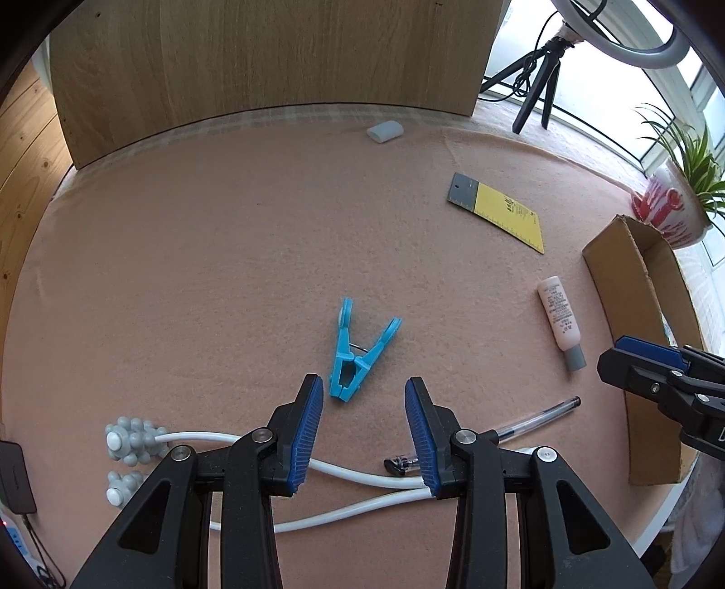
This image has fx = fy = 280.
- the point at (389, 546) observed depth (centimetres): 11.3
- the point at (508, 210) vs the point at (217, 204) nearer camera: point at (217, 204)
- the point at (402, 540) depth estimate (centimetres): 11.5
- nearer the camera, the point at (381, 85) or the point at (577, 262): point at (577, 262)
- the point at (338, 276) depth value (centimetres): 17.3
